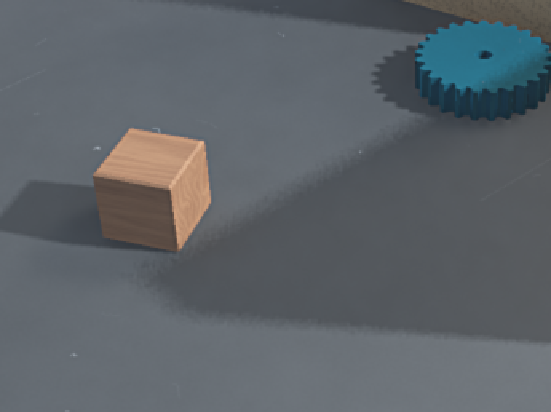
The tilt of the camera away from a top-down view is 52°.
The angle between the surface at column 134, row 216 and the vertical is 0°.
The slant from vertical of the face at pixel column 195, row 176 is 0°.
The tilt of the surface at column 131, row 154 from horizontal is 0°.
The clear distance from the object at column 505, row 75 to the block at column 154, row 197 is 10.0cm.
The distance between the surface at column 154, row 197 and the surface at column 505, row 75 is 15.1cm.
